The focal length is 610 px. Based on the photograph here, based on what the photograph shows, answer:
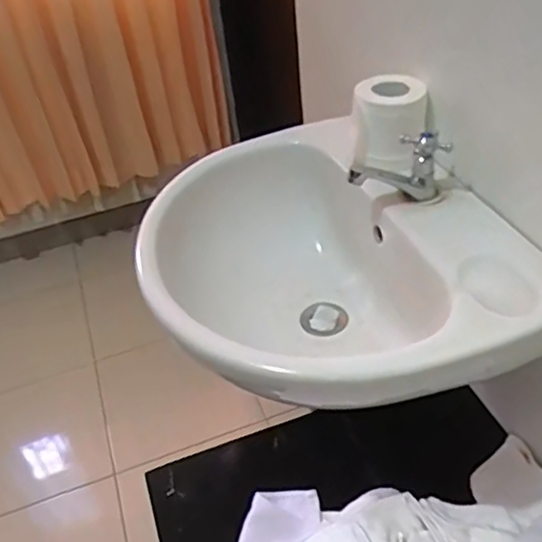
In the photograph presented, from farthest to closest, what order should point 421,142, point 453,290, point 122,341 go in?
point 122,341
point 421,142
point 453,290

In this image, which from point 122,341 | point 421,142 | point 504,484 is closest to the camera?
point 421,142

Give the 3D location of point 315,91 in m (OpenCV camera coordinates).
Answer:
(0.095, -0.384, 1.306)

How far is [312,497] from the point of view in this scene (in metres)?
0.809

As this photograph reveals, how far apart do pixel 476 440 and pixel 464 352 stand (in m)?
0.418

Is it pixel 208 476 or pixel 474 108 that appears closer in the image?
pixel 474 108

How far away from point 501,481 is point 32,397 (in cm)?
138.5

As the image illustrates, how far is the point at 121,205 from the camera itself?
207.7cm

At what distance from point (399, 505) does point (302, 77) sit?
862 mm

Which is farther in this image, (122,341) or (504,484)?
(122,341)

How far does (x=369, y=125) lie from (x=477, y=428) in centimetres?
48.1

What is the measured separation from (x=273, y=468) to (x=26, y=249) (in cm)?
153.5

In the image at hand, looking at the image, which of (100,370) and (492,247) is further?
(100,370)

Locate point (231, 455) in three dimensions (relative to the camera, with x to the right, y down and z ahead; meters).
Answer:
(-0.056, 0.261, 0.871)

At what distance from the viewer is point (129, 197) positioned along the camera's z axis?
6.768 feet

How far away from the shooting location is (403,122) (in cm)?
77.4

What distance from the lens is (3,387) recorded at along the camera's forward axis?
5.519 feet

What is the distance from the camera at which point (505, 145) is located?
77.6 cm

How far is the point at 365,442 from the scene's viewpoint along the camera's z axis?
0.914 m

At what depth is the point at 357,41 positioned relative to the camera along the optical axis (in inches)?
51.30

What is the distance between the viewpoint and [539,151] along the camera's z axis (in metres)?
0.761

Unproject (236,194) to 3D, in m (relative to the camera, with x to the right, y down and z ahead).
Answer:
(-0.048, -0.108, 0.862)

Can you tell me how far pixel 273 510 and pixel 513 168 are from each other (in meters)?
0.533
